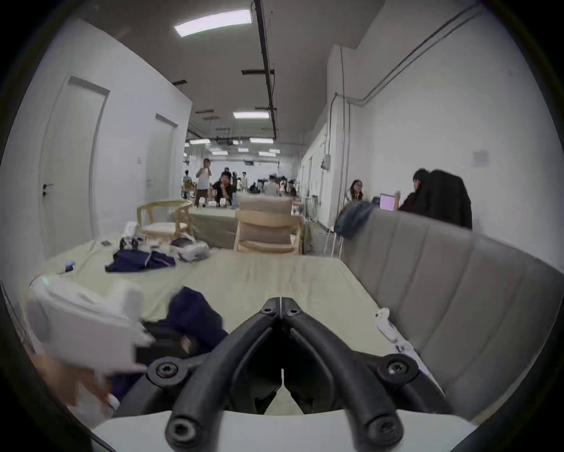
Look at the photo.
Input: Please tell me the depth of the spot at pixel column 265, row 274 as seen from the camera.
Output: 0.784 m
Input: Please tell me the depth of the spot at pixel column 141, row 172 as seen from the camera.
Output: 2.107 m
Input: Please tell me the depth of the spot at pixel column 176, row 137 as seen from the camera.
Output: 2.917 m
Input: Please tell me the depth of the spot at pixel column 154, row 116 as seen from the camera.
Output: 1.996 m
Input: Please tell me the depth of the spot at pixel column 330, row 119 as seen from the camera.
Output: 3.620 m
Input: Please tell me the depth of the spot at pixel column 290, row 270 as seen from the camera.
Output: 0.847 m
